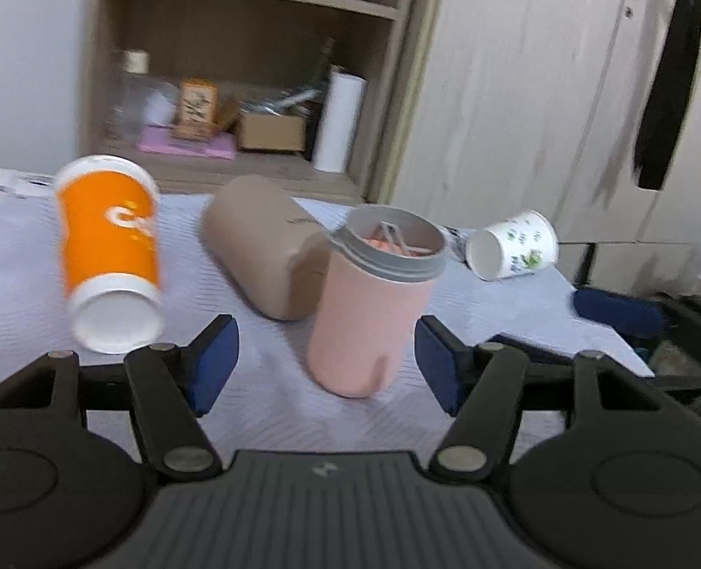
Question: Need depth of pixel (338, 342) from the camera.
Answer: ~27.0cm.

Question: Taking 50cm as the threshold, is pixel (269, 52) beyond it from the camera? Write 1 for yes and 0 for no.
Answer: 1

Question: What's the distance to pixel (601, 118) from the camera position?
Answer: ~77.7cm.

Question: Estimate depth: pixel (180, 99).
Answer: ~80.3cm.

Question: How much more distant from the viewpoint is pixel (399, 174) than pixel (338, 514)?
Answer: ~68.1cm.

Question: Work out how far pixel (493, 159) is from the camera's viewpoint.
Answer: ~76.3cm.

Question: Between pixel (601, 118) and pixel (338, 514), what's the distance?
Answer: ~94.1cm.

